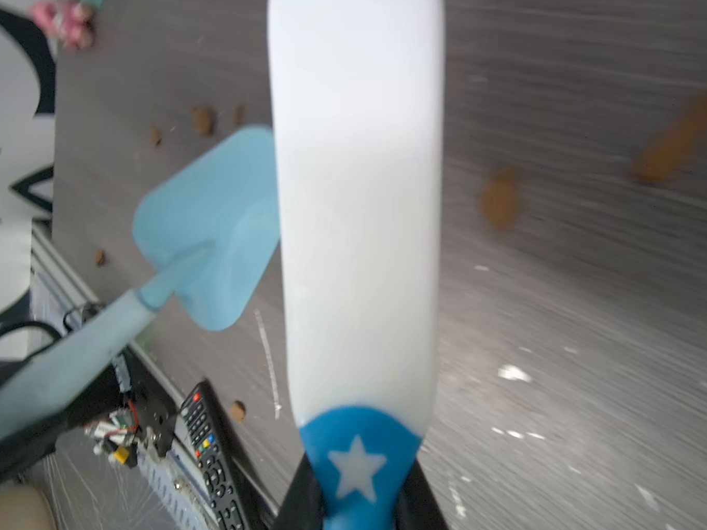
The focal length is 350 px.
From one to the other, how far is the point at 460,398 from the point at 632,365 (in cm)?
7.7

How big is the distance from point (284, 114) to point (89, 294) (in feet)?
1.65

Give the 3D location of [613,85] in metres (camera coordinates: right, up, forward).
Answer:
(0.101, 0.065, 0.132)

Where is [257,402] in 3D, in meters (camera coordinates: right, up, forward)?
(-0.076, -0.102, 0.281)

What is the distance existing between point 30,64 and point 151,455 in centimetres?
46.3

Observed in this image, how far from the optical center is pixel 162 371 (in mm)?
366

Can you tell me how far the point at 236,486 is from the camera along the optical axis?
0.28 metres

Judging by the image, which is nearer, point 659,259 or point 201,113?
point 659,259

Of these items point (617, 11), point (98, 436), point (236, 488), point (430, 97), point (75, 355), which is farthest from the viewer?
point (98, 436)

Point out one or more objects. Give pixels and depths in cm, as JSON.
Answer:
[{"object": "brush", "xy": [357, 163], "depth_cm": 6.8}]

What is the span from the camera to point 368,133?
67 mm

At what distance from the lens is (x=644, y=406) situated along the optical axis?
137 mm

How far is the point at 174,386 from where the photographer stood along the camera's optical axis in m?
0.35

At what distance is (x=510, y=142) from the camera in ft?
0.51

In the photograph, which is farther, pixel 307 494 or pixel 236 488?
pixel 236 488

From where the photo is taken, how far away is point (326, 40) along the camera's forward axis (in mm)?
64

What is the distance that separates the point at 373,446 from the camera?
7.1cm

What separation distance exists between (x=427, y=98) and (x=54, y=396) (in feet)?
0.64
